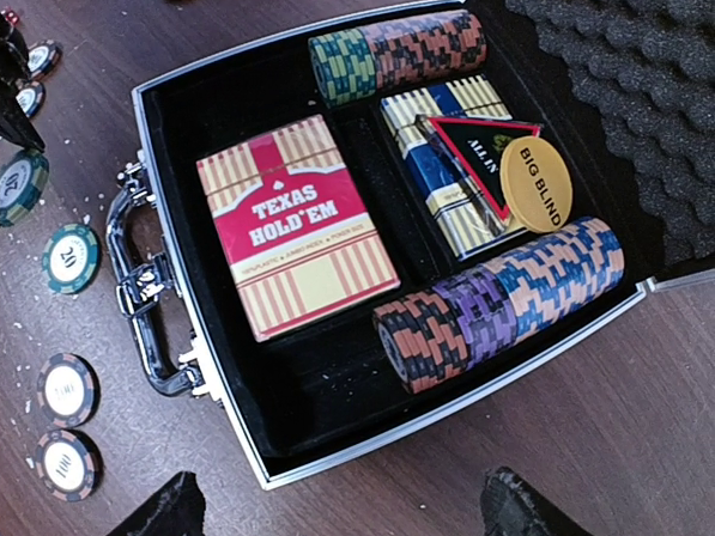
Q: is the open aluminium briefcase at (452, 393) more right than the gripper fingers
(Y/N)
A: Y
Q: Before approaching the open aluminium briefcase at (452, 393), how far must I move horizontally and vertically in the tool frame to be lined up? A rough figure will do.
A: 5 cm right, then 2 cm down
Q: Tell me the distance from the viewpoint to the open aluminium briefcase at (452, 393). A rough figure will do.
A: 16 cm
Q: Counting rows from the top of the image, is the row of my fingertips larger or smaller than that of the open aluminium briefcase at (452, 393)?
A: larger
